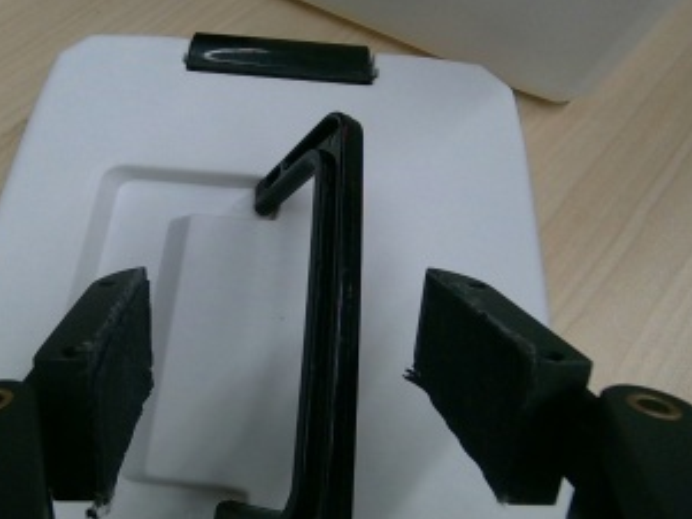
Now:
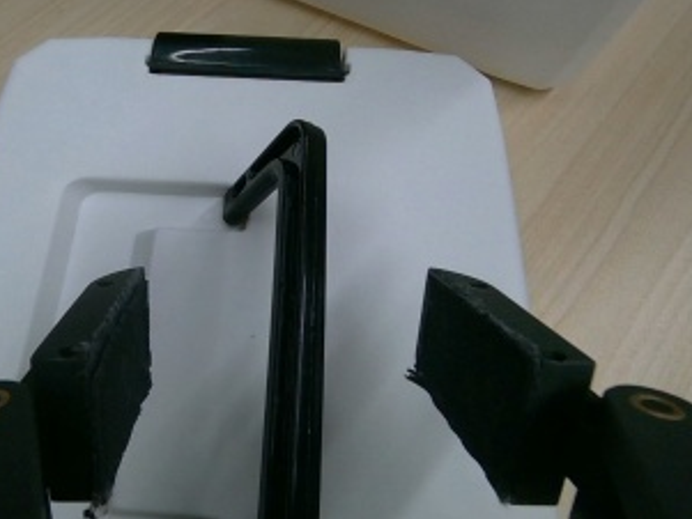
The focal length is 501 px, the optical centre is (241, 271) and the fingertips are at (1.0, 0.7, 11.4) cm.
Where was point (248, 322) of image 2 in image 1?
[277, 306]
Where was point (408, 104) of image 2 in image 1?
[433, 108]
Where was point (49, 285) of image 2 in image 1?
[85, 269]
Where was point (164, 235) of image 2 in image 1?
[198, 221]
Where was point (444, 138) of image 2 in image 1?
[467, 142]
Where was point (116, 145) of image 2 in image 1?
[153, 136]
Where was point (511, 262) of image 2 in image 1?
[530, 263]
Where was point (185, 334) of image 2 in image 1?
[216, 316]
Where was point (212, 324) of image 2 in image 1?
[242, 308]
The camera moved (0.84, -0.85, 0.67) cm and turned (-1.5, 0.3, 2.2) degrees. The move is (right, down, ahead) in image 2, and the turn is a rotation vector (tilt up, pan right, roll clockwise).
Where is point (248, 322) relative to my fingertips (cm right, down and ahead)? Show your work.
Match in image 1: (277, 306)
Lens distortion: small
With the camera's turn undone = (277, 306) rotated by (1.5, -0.3, -2.2) degrees = (275, 291)
Disparity in y = 291 - 322 = -31 px
Pixels from centre = 291 - 271 = 20 px
Depth = (focal length * move down - pixels from centre * move ahead) / disparity = (501 * (-0.85) - 20 * 0.67) / (-31) = (-425.85 - 13.4) / (-31) = -439.25 / (-31) = 14.2 cm
Right of the camera = (x - centre x) * depth / focal length = (248 - 241) * 14.2 / 501 = 0.2 cm
Down from the camera = (y - centre y) * depth / focal length = (322 - 271) * 14.2 / 501 = 1.4 cm
From the fingertips = (right, down, depth) - fingertips = (0.2, 1.4, 14.2) - (1.0, 0.7, 11.4) = (-0.8, 0.7, 2.8) cm
Would closing now pinch that exact spot? no
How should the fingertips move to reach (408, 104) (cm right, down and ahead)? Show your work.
Match in image 1: (433, 108)
Lens distortion: small
With the camera's turn undone = (433, 108) rotated by (1.5, -0.3, -2.2) degrees = (425, 86)
Disparity in y = 86 - 104 = -18 px
Pixels from centre = 86 - 271 = -185 px
Depth = (focal length * move down - pixels from centre * move ahead) / disparity = (501 * (-0.85) - (-185) * 0.67) / (-18) = (-425.85 - (-123.95)) / (-18) = -301.9 / (-18) = 16.8 cm
Right of the camera = (x - centre x) * depth / focal length = (408 - 241) * 16.8 / 501 = 5.6 cm
Down from the camera = (y - centre y) * depth / focal length = (104 - 271) * 16.8 / 501 = -5.6 cm
From the fingertips = (right, down, depth) - fingertips = (5.6, -5.6, 16.8) - (1.0, 0.7, 11.4) = (4.6, -6.3, 5.4) cm
Would closing now pinch that exact spot? no
